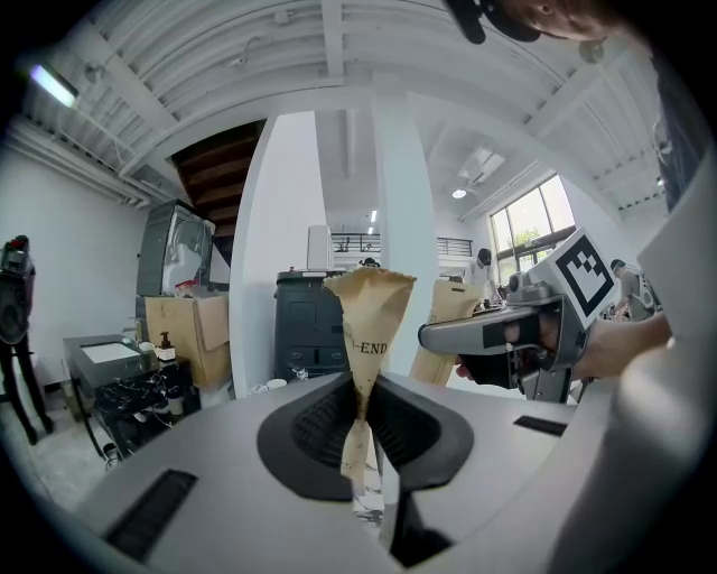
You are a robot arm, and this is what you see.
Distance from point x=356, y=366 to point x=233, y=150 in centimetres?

~232.3 centimetres

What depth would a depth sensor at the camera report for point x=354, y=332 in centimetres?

~9.2 centimetres

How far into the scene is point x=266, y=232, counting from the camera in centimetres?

~109.8 centimetres

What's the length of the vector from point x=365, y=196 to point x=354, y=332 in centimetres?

~628.4 centimetres

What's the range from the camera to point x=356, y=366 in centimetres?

~9.2 centimetres

